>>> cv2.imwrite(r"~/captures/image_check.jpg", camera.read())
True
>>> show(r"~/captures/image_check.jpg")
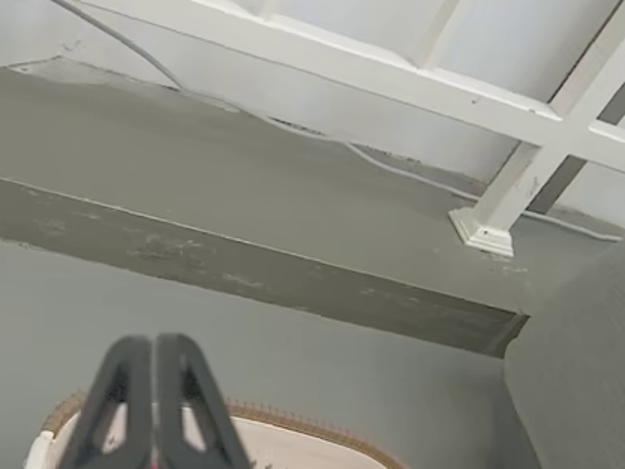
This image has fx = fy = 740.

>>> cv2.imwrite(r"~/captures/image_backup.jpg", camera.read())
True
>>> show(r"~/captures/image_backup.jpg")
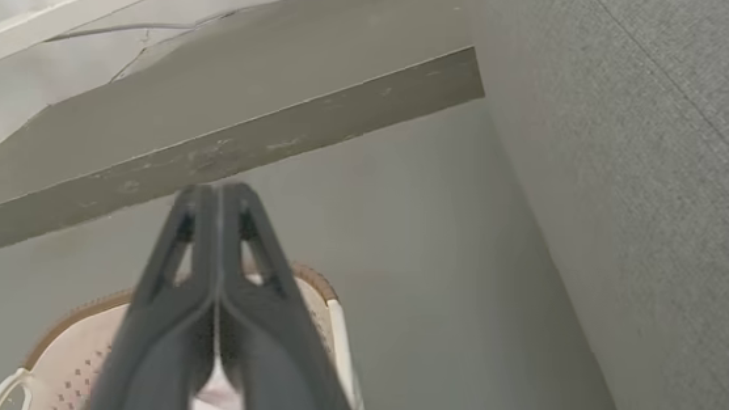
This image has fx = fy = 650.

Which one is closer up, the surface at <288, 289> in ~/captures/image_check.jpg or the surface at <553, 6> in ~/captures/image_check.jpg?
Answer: surface at <288, 289> in ~/captures/image_check.jpg
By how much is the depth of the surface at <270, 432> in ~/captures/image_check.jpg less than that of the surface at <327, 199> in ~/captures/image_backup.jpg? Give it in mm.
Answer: 235
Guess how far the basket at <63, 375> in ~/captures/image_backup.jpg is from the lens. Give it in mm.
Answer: 536
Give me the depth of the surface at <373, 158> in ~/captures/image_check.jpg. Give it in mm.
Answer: 1122
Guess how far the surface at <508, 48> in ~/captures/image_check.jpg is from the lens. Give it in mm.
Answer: 1156
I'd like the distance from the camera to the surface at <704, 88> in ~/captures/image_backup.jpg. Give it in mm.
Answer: 283
